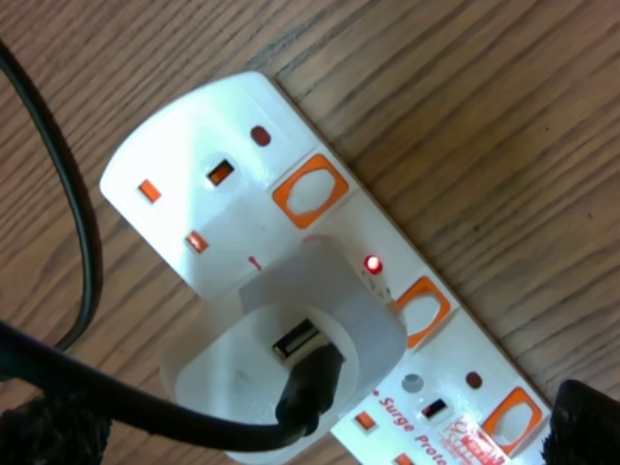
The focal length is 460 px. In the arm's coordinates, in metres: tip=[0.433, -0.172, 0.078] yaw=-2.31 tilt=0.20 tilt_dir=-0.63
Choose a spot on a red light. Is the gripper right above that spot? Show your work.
Red light: pixel (371, 264)
Where the gripper would land: (335, 374)
Error right in the image: about 0.011 m
Error up in the image: about 0.014 m
Image right, in the arm's axes = (cos(yaw), sin(yaw)) = (cos(-2.31), sin(-2.31)) = (-0.674, -0.739)
Image up, in the arm's axes = (-sin(yaw), cos(yaw)) = (0.739, -0.674)
Move = error right * image right + error up * image up = 0.011 * (-0.674, -0.739) + 0.014 * (0.739, -0.674) = (0.003, -0.018) m
New position = tip + move = (0.433, -0.172) + (0.003, -0.018) = (0.436, -0.190) m
Distance to move = sqrt(0.003^2 + (-0.018)^2) = 0.018 m
Lined up (within 0.02 m)? 0.018 < 0.02, so yes
